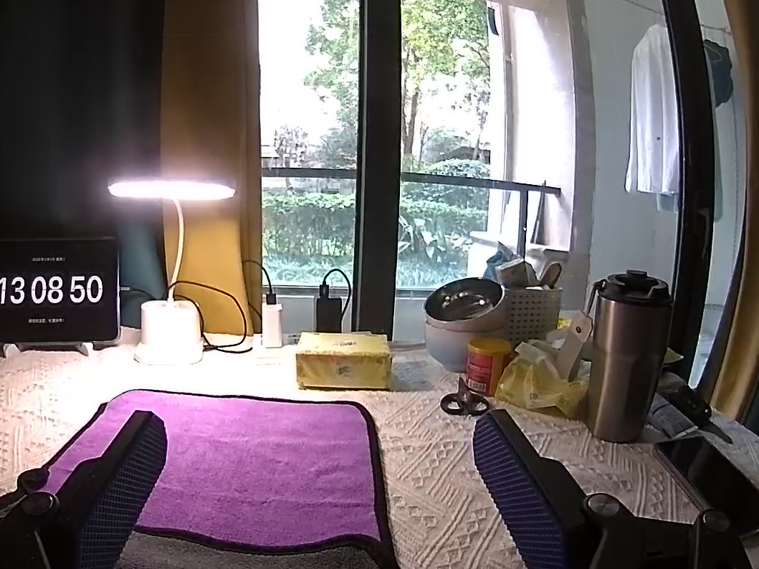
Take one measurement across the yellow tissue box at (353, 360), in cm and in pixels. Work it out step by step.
True span ≈ 11.9 cm
Edge pixels: (295, 360), (390, 361)
Apparent span = sqrt((390 - 295)^2 + (361 - 360)^2) = 95 px
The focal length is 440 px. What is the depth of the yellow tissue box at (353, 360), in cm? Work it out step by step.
Depth = focal length * true span / apparent span = 440 * 11.9 / 95 = 55.1 cm
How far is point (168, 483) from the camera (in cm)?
33.1
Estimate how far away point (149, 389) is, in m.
0.52
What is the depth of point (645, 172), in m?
1.53
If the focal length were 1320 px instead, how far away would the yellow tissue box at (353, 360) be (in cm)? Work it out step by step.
Depth = focal length * true span / apparent span = 1320 * 11.9 / 95 = 165.3 cm
